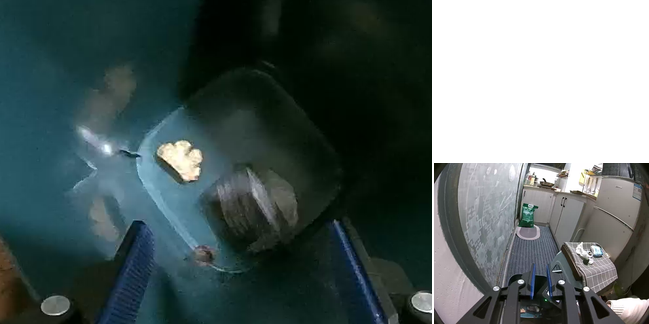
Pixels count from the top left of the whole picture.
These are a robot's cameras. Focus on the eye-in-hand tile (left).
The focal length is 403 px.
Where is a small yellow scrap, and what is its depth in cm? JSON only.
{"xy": [182, 163], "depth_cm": 40.3}
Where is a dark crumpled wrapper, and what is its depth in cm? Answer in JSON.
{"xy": [256, 204], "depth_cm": 38.1}
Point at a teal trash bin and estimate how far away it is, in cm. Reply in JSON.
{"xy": [45, 47], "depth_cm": 20.8}
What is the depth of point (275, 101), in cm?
42.1
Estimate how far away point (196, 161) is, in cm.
40.5
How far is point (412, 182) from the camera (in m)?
0.25
